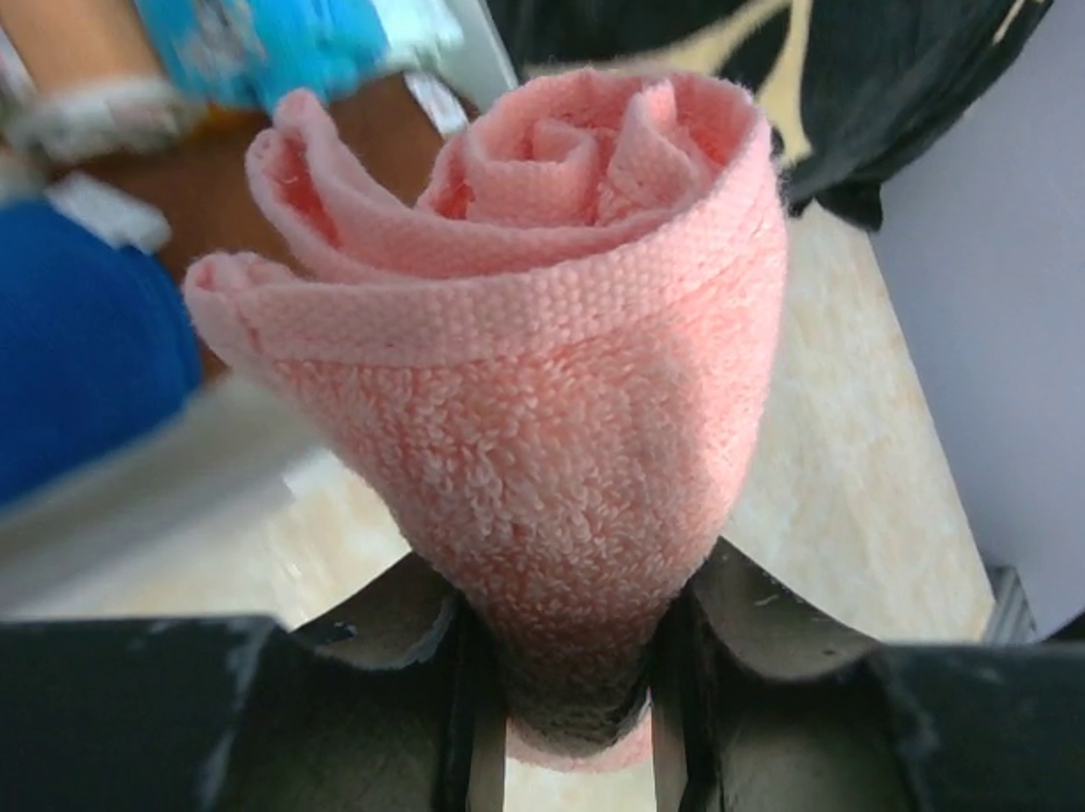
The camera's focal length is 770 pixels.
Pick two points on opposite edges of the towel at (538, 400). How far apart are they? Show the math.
Actual size ≈ 5.9 cm
Endpoints: (191, 316), (749, 451)
Size in the image = √((749 - 191)² + (451 - 316)²) = 574 px
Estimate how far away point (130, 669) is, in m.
0.03
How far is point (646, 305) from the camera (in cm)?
6.8
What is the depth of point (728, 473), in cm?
8.5
